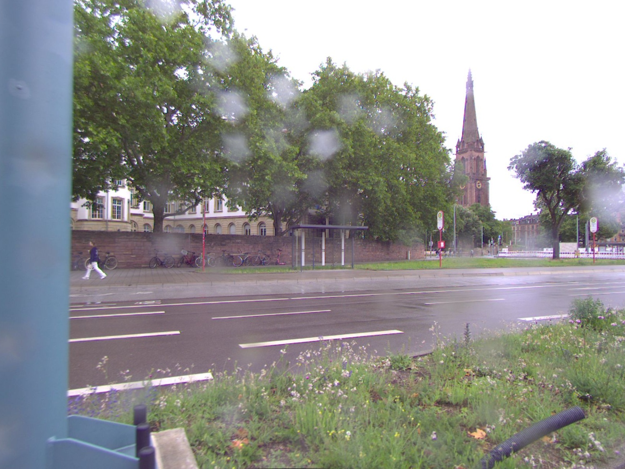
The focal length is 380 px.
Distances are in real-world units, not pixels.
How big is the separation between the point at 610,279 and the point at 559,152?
19935 mm

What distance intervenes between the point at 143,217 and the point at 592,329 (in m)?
63.5

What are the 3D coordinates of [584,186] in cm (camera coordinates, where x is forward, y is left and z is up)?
(3515, -2384, 402)

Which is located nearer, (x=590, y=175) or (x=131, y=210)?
(x=590, y=175)

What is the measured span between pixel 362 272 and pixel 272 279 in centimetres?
482

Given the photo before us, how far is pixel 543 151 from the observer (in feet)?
116

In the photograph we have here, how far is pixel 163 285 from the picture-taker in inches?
611

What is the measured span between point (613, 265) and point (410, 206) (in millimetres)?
24289

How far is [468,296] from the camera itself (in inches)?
470

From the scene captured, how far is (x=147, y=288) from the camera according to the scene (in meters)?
15.3

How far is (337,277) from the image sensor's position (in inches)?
746

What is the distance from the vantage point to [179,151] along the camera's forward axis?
72.9ft

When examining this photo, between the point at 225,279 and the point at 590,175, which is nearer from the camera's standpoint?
the point at 225,279

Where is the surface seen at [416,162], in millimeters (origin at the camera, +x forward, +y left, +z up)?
(37407, -9872, 6660)

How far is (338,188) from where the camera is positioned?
34.0 m

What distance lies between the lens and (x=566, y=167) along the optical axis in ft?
118

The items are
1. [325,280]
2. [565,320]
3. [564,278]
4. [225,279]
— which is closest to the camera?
[565,320]

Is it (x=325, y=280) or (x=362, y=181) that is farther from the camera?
(x=362, y=181)

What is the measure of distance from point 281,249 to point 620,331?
2701cm

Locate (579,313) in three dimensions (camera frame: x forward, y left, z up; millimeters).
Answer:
(6771, -4509, -1292)

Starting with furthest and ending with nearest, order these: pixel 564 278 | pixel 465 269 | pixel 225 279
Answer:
pixel 465 269 → pixel 564 278 → pixel 225 279

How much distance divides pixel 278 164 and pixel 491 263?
53.5 ft

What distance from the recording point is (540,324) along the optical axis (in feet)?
21.4
